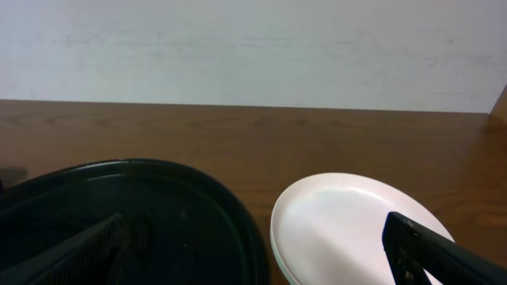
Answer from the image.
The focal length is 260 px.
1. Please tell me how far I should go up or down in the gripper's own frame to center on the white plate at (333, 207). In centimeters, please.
Down by 14.1 centimeters
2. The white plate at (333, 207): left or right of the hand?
Right
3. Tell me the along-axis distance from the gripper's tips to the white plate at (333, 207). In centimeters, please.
19.2 centimeters
